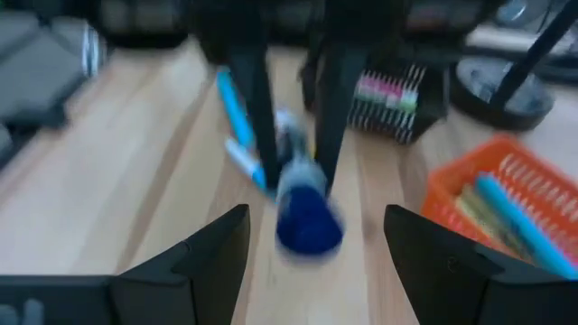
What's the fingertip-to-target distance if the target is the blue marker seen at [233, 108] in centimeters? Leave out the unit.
23.6
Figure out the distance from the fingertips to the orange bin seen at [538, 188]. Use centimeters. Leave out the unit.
25.1
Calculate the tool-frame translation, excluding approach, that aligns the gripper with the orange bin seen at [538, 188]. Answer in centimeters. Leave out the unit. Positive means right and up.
20.5, -5.3
